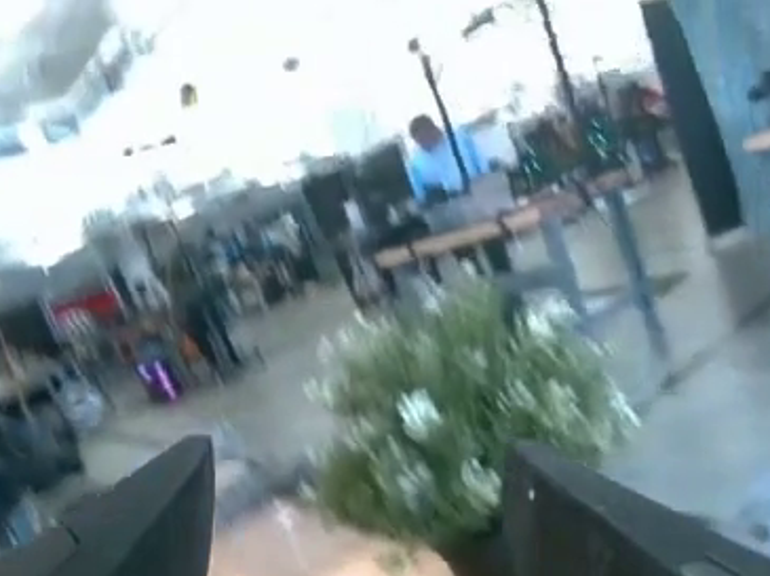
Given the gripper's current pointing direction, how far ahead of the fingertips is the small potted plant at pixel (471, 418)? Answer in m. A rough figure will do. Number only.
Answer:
0.24
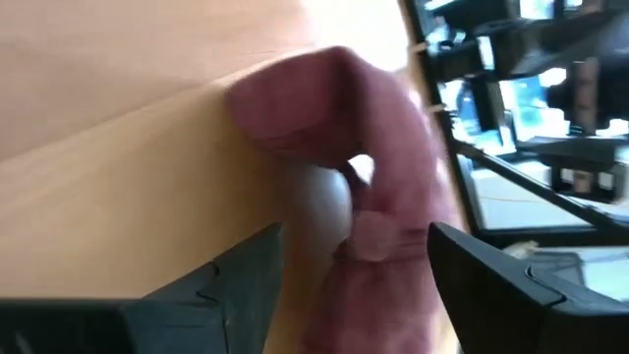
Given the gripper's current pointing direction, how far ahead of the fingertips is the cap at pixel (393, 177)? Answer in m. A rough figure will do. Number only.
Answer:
0.04
